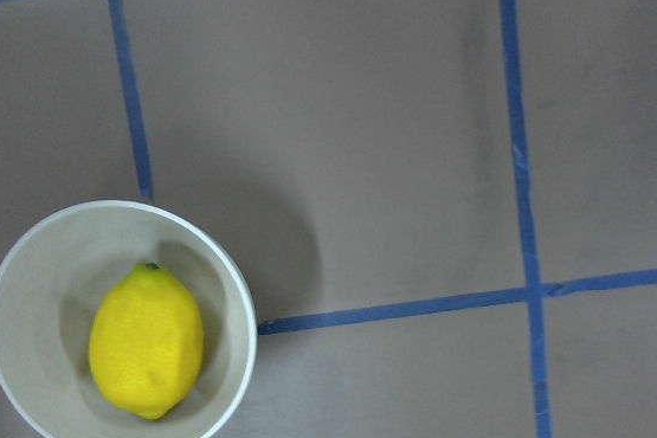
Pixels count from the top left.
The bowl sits 334 mm from the camera.
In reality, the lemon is 77 mm wide.
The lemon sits 318 mm from the camera.
